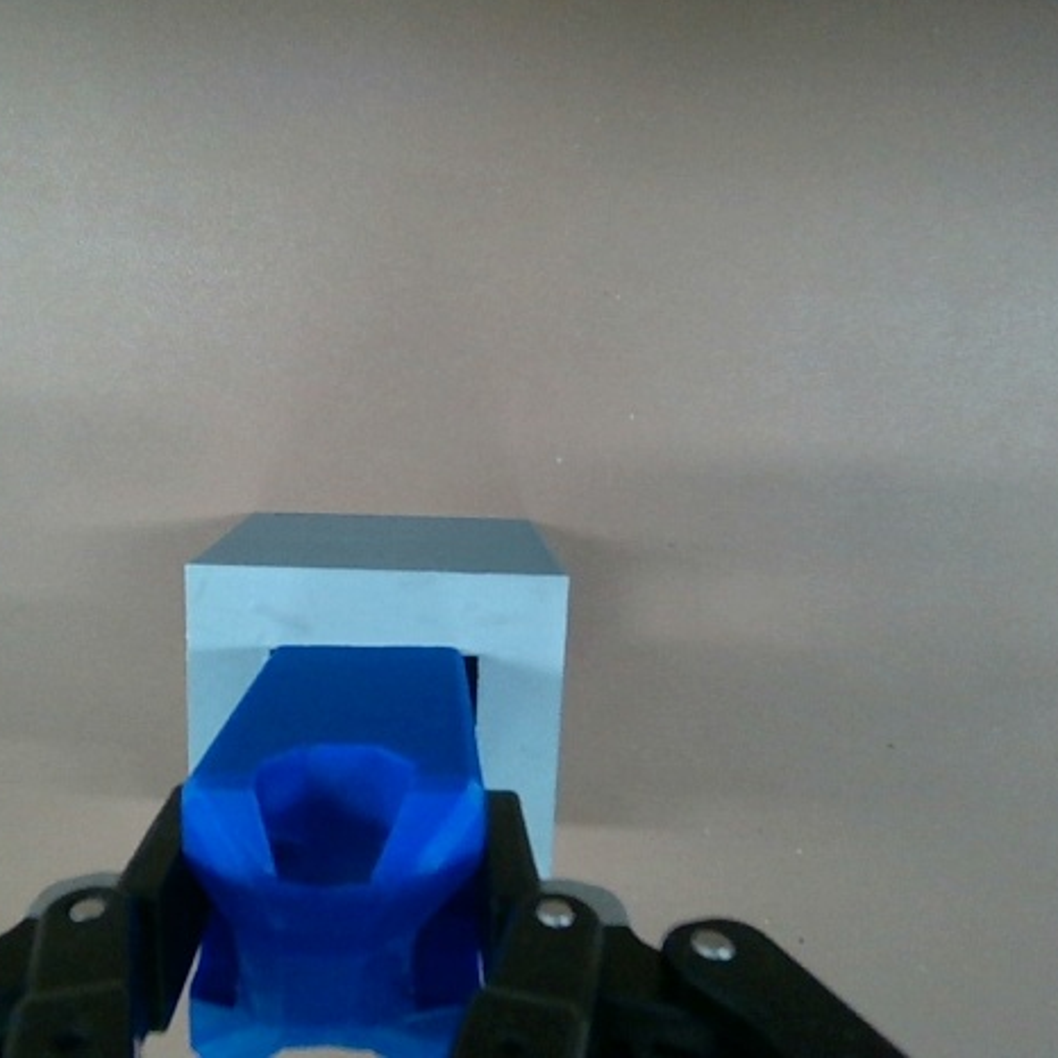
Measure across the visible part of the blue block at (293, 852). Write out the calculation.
Actual span ≈ 4.3 cm
Endpoints: (185, 852), (482, 852)
Span in the image = 482 − 185 = 297 px
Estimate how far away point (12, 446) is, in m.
0.278
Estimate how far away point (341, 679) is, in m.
0.179
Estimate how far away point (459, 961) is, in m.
0.125
